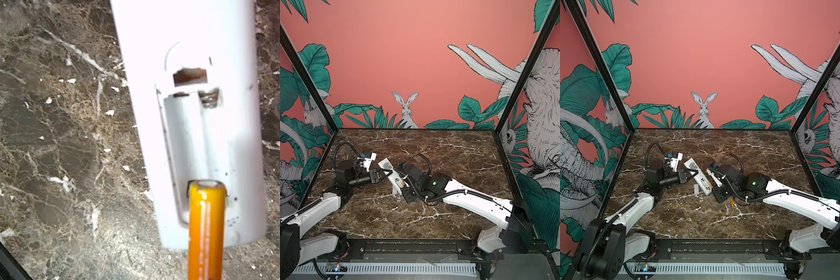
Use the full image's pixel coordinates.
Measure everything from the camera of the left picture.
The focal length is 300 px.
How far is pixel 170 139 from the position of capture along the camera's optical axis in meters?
0.117

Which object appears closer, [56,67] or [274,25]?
[274,25]

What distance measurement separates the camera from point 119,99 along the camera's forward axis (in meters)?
0.312

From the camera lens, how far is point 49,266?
0.313m

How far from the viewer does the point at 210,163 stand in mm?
118

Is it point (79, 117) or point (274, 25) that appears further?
point (79, 117)

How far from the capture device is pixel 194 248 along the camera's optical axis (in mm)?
84

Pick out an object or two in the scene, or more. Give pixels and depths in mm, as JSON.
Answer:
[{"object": "battery", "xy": [206, 249], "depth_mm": 82}]

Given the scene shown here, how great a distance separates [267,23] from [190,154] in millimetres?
210

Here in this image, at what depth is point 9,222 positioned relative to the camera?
335 mm

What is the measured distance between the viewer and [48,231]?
1.046 feet

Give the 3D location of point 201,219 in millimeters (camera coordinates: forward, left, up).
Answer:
(82, -17, -21)

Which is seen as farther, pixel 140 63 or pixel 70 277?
pixel 70 277

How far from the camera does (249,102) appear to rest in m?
0.105

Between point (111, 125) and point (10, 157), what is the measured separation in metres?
0.114

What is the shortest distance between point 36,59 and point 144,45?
27.3 centimetres

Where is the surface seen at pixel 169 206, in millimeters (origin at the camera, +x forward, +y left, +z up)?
(126, -13, -26)

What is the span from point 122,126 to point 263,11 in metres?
0.172
